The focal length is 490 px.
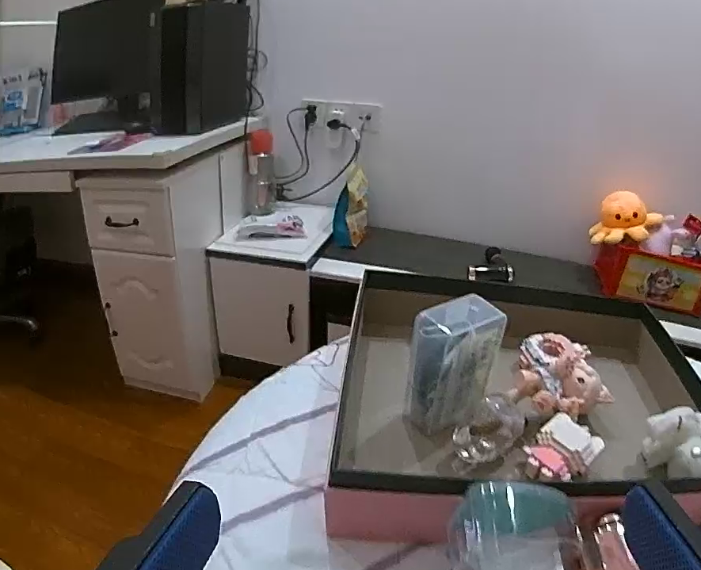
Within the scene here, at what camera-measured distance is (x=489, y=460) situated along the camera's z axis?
1.000 feet

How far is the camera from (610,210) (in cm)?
119.6

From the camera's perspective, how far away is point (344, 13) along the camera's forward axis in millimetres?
1294

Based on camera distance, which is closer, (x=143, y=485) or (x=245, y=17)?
(x=143, y=485)

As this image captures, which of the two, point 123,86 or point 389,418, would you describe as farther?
point 123,86

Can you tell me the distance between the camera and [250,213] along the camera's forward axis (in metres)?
1.490

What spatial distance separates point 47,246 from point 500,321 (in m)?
2.313

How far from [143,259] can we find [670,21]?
158.1 cm

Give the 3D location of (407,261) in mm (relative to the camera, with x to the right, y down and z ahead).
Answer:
(156, -66, 1340)

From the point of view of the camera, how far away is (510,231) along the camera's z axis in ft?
4.741

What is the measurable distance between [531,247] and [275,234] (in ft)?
2.544

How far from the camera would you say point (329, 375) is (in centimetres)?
39.2

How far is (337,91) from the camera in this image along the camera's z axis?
55.30 inches

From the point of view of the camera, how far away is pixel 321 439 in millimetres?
327

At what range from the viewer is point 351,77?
137.8cm

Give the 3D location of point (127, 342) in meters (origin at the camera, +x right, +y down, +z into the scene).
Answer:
(-0.663, 0.149, 1.330)

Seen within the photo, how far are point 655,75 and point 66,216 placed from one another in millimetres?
2268

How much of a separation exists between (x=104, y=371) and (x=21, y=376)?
340 millimetres

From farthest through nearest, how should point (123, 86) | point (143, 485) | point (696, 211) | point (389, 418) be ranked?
point (123, 86) → point (696, 211) → point (143, 485) → point (389, 418)

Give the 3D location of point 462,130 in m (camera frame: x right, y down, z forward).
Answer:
(0.314, -0.459, 1.358)

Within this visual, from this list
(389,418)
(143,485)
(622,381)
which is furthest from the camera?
(143,485)

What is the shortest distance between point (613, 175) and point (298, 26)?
1046 mm

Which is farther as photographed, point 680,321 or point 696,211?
point 696,211
